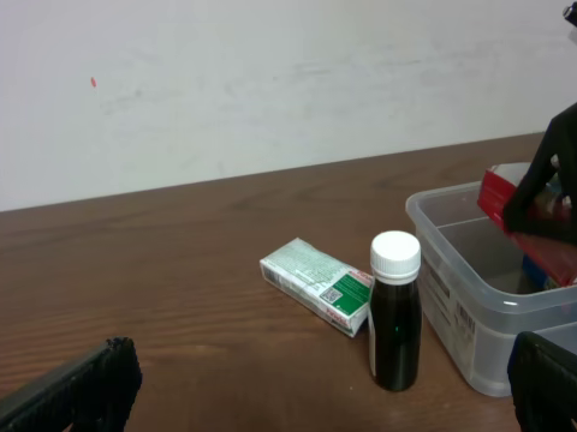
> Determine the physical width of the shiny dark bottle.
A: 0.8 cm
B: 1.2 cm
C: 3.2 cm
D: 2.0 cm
C
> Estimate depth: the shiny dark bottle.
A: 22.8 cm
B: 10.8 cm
A
